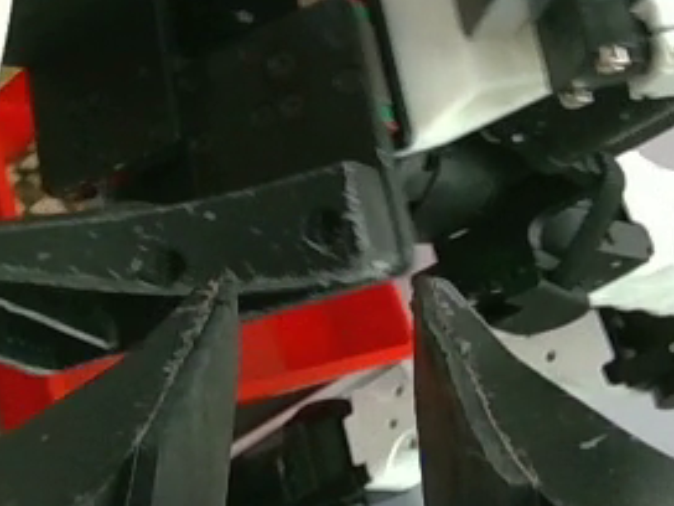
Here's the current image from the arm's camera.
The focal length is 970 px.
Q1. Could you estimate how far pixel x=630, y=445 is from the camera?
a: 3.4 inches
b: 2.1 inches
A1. a

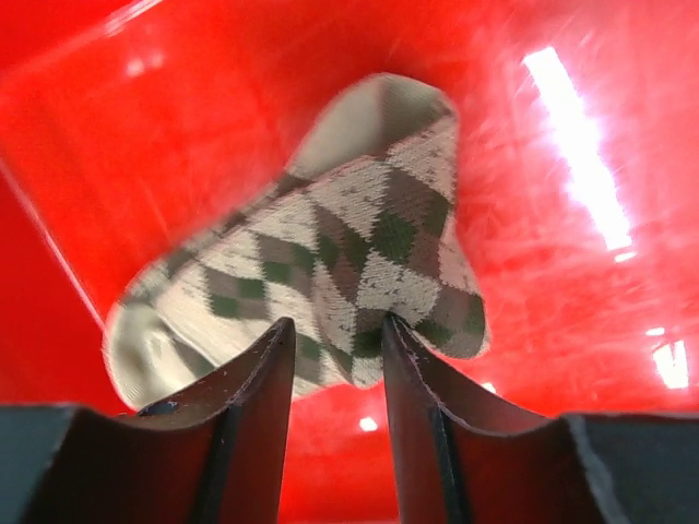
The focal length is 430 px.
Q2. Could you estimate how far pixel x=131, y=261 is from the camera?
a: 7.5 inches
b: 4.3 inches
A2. a

